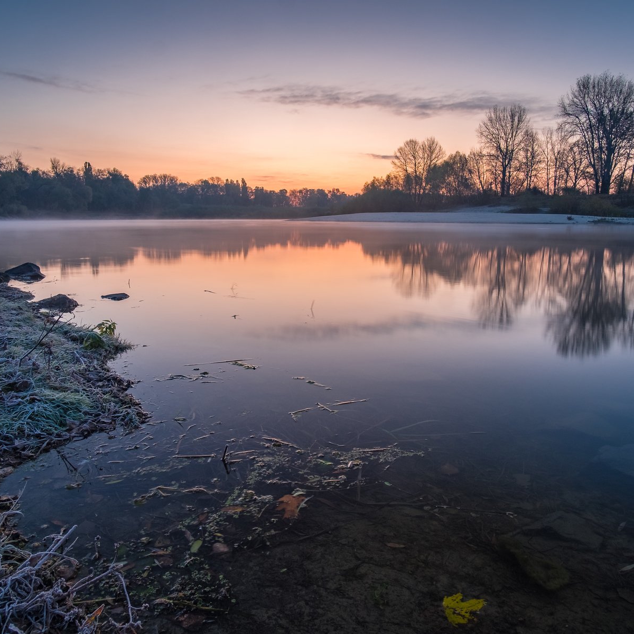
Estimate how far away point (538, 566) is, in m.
2.486
